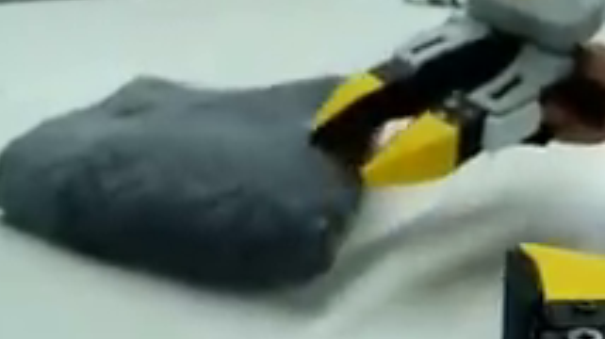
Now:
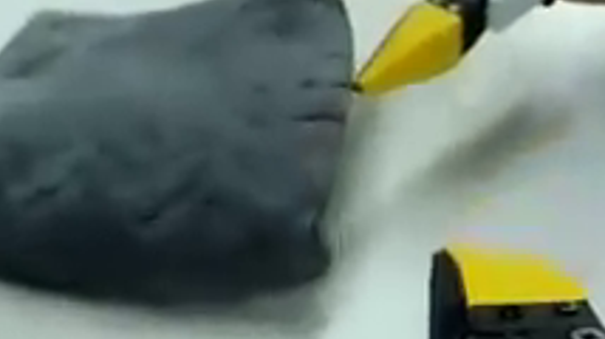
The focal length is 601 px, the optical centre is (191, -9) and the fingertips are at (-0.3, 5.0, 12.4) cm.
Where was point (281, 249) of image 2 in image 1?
[301, 244]
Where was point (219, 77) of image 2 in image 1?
[273, 134]
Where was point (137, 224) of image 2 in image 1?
[201, 209]
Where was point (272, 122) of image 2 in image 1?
[308, 163]
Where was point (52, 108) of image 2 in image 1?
[146, 135]
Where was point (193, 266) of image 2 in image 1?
[234, 249]
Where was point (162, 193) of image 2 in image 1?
[222, 192]
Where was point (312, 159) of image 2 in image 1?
[333, 189]
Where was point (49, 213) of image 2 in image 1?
[136, 197]
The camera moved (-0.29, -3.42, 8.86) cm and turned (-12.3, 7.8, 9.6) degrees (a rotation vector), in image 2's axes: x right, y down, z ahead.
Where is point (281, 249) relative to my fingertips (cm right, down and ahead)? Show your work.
Match in image 1: (301, 244)
Lens distortion: large, but it has little effect on this depth
Without the rotation = (301, 244) rotated by (12.3, -7.8, -9.6) degrees = (241, 87)
Shift in y = 87 - 249 = -162 px
Pixels from centre = 87 - (-9) = 96 px
Depth = (focal length * move down - pixels from centre * move ahead) / shift = (601 * (-3.42) - 96 * 8.86) / (-162) = (-2055.42 - 850.56) / (-162) = -2905.98 / (-162) = 17.9 cm
Right of the camera ~ 2.9 cm
Down from the camera ~ 8.3 cm
From the fingertips = (right, down, depth) - fingertips = (2.9, 8.3, 17.9) - (-0.3, 5.0, 12.4) = (3.2, 3.3, 5.5) cm
Between the fingers? no
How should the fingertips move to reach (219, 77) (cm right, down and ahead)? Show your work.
Match in image 1: (273, 134)
Lens distortion: small
Without the rotation = (273, 134) rotated by (12.3, -7.8, -9.6) degrees = (201, -6)
Shift in y = -6 - 77 = -83 px
Pixels from centre = -6 - (-9) = 3 px
Depth = (focal length * move down - pixels from centre * move ahead) / shift = (601 * (-3.42) - 3 * 8.86) / (-83) = (-2055.42 - 26.58) / (-83) = -2082 / (-83) = 25.1 cm
Right of the camera = (x - centre x) * depth / focal length = (219 - 191) * 25.1 / 601 = 1.2 cm
Down from the camera = (y - centre y) * depth / focal length = (77 - (-9)) * 25.1 / 601 = 3.6 cm
From the fingertips = (right, down, depth) - fingertips = (1.2, 3.6, 25.1) - (-0.3, 5.0, 12.4) = (1.5, -1.4, 12.7) cm
Between the fingers? no
